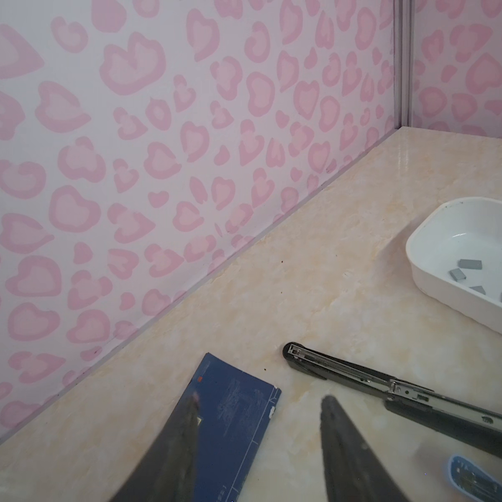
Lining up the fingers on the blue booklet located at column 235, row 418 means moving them 0.026 m to the left and 0.269 m down.
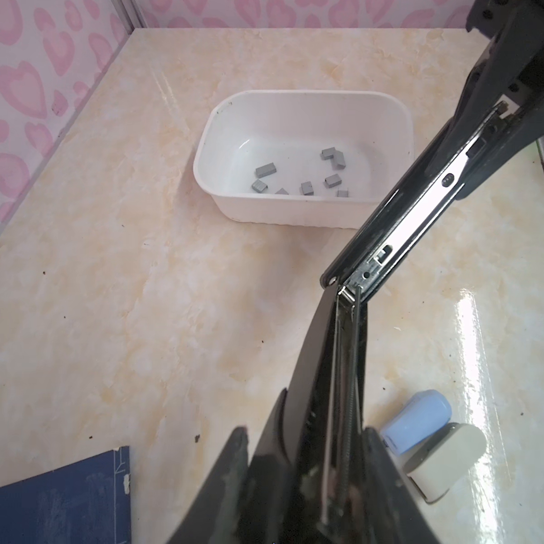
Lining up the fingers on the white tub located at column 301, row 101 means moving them 0.007 m to the right and 0.095 m up.
